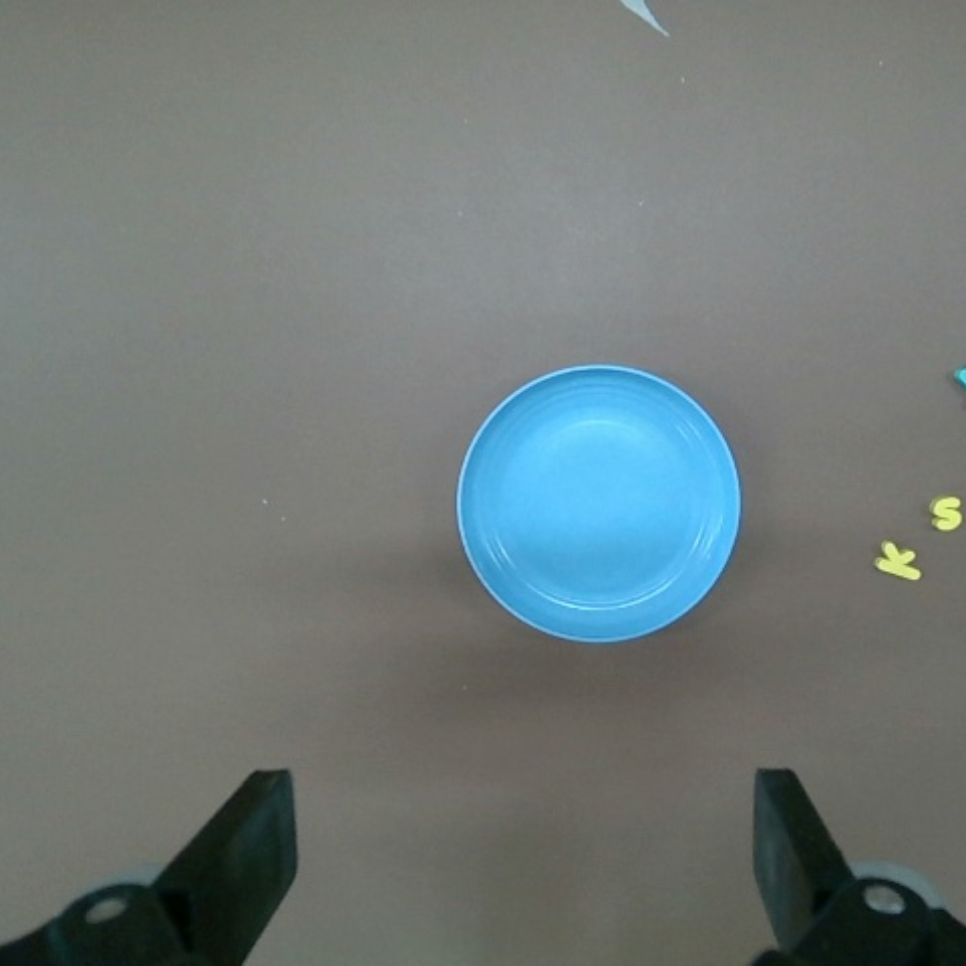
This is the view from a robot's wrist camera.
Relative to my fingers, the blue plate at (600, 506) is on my right.
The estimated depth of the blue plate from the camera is 22.2 in.
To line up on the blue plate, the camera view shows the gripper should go up.
